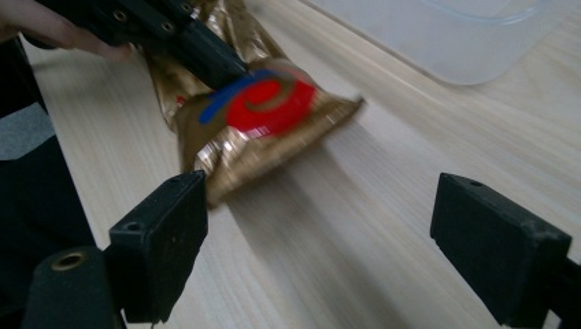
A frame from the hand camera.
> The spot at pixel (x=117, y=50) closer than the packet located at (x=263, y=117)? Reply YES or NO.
NO
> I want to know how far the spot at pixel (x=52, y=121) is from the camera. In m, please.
0.239 metres
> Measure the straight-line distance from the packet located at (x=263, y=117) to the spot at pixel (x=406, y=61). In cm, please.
10.1 centimetres
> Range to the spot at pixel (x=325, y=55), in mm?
196 millimetres
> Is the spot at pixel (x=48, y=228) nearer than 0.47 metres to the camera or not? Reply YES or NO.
YES
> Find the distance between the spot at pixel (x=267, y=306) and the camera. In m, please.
0.137 metres
